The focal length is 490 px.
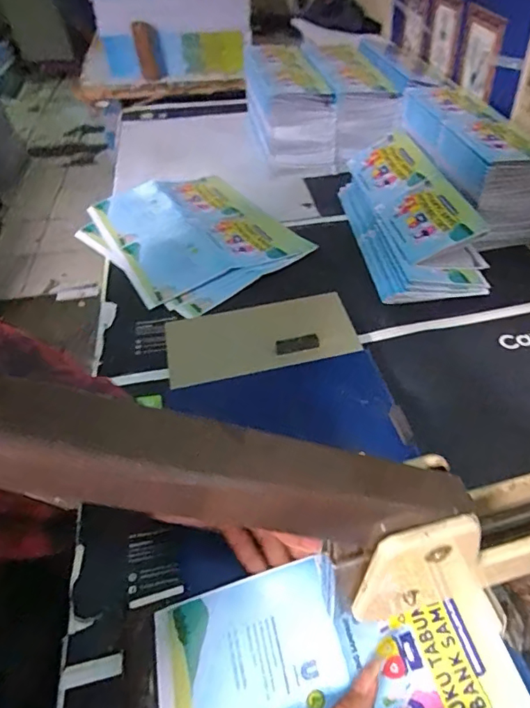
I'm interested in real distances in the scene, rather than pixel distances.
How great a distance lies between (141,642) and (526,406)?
0.402 metres

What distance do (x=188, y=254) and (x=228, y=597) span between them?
1.568ft

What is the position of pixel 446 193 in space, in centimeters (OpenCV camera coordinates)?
(26.1, -22.3, 65.5)

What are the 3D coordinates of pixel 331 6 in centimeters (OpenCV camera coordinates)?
(19.0, -89.2, 128.7)

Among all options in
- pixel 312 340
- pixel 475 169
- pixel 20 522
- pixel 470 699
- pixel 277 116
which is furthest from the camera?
pixel 277 116

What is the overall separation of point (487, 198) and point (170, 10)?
36.70 inches

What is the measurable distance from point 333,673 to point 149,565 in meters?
0.172

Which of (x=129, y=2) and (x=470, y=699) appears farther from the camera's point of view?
(x=129, y=2)

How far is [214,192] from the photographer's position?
86.4 cm

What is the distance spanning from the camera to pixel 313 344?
1.709 ft

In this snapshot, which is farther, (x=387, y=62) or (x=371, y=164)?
(x=387, y=62)

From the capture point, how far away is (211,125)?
3.644ft

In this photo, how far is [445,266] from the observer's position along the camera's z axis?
0.597 metres

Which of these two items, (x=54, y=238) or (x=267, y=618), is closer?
(x=267, y=618)

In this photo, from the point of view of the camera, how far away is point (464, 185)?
2.128 feet

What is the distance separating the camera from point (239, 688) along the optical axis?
302 mm

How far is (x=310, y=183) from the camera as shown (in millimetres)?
907

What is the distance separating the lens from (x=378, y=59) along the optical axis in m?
0.960

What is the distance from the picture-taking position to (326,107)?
2.779 ft

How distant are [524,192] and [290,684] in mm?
635

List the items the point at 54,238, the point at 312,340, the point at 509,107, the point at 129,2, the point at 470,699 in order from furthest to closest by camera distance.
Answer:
1. the point at 54,238
2. the point at 129,2
3. the point at 509,107
4. the point at 312,340
5. the point at 470,699

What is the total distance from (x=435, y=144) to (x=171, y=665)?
29.31 inches

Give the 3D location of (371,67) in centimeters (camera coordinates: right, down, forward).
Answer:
(21.8, -54.9, 94.0)
